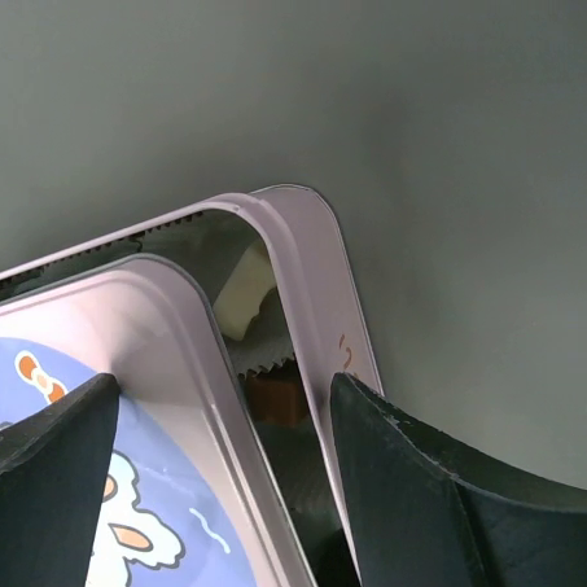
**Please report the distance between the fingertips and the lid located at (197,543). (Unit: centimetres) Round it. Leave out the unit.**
5

